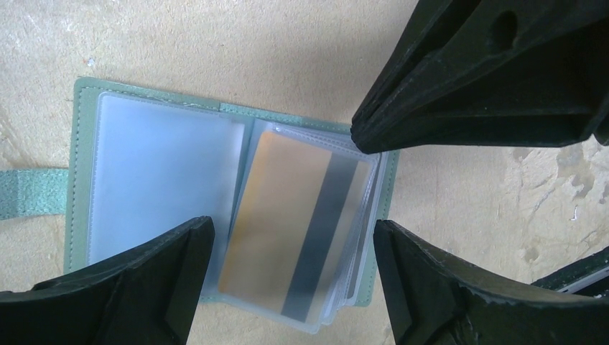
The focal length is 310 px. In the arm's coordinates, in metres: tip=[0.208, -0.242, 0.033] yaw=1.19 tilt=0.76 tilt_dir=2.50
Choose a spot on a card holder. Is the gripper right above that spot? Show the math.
Card holder: pixel (168, 147)
Going straight down, the gripper lands at: (292, 224)
Error right in the picture ≈ -0.055 m
Error up in the picture ≈ 0.036 m
Picture right, in the arm's axes = (cos(yaw), sin(yaw)) = (cos(1.19), sin(1.19)) = (0.372, 0.928)
Picture up, in the arm's axes = (-sin(yaw), cos(yaw)) = (-0.928, 0.372)
Move = error right · picture right + error up · picture up = -0.055 · (0.372, 0.928) + 0.036 · (-0.928, 0.372) = (-0.054, -0.038) m
New position = tip + move = (0.208, -0.242) + (-0.054, -0.038) = (0.154, -0.280) m
Length of the move = √((-0.054)² + (-0.038)²) = 0.066 m
Lined up (within 0.02 m)? 0.066 ≥ 0.02, so no
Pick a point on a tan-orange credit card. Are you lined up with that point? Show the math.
Tan-orange credit card: pixel (305, 185)
Going straight down, the gripper lands at: (292, 224)
Error right in the picture ≈ 0.006 m
Error up in the picture ≈ 0.019 m
Picture right, in the arm's axes = (cos(yaw), sin(yaw)) = (cos(1.19), sin(1.19)) = (0.372, 0.928)
Picture up, in the arm's axes = (-sin(yaw), cos(yaw)) = (-0.928, 0.372)
Move = error right · picture right + error up · picture up = 0.006 · (0.372, 0.928) + 0.019 · (-0.928, 0.372) = (-0.015, 0.013) m
New position = tip + move = (0.208, -0.242) + (-0.015, 0.013) = (0.193, -0.229) m
Length of the move = √((-0.015)² + 0.013²) = 0.01985 m
Lined up (within 0.02 m)? 0.01985 < 0.02, so yes
